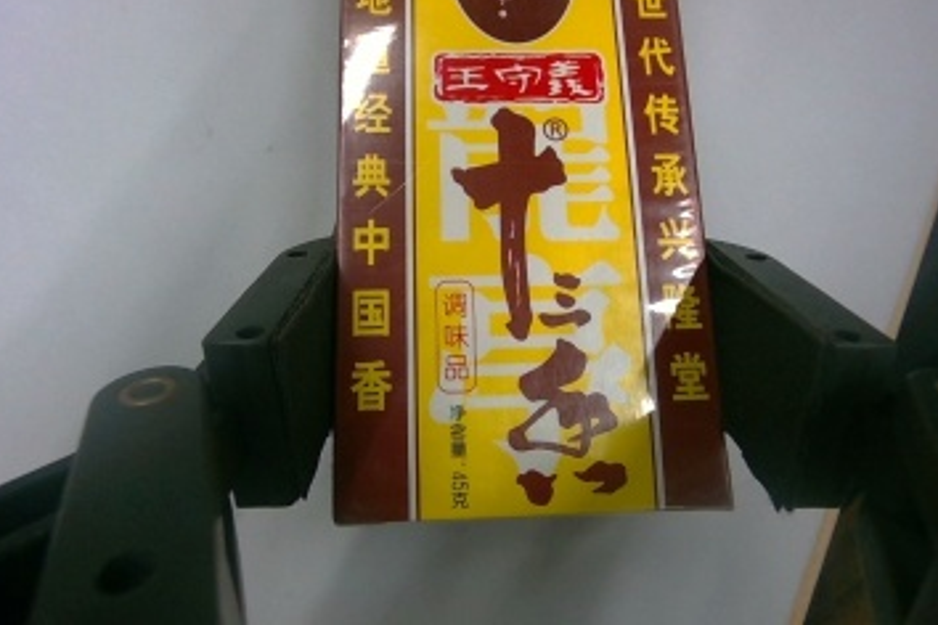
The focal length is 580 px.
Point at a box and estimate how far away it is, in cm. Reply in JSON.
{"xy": [531, 387], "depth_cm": 8.1}
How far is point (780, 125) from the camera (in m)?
0.141
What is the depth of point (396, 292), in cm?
8.3
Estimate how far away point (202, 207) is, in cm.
12.1
